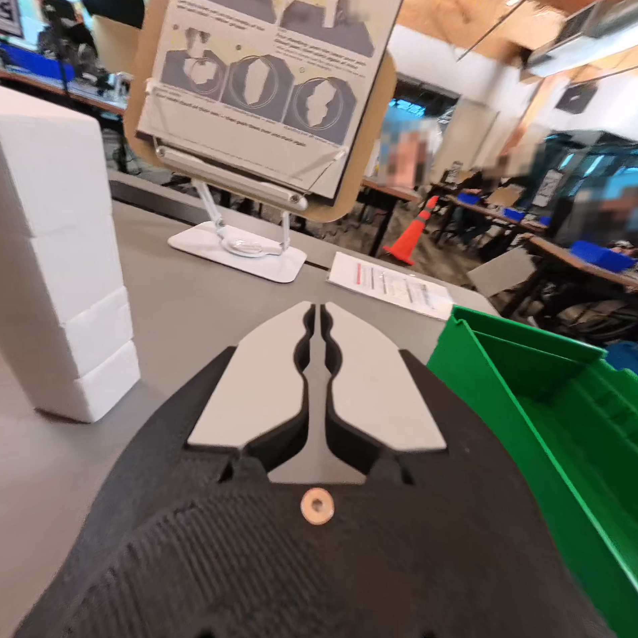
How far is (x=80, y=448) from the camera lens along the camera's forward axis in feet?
0.62

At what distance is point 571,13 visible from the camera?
3.52m

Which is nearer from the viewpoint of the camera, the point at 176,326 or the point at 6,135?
the point at 6,135

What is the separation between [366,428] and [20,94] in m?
0.21

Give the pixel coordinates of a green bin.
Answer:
(519, 398)

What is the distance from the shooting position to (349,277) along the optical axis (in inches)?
21.99

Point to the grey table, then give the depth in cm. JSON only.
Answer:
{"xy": [192, 311], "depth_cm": 33.9}

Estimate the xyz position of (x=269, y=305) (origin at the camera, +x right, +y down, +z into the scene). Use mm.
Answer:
(-72, -21, 397)

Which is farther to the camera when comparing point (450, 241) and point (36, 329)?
point (450, 241)

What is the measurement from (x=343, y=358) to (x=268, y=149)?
370 mm

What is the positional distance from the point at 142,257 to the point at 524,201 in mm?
4924

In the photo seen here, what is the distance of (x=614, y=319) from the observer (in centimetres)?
235.1

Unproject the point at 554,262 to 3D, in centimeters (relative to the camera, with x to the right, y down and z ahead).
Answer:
(172.0, -41.5, 196.7)

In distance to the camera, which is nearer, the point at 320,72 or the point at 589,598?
the point at 589,598

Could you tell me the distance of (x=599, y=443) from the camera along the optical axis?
0.31 m

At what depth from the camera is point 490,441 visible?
67 millimetres

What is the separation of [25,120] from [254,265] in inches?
14.63

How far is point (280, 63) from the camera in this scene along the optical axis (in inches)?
13.81

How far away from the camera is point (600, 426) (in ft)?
1.03
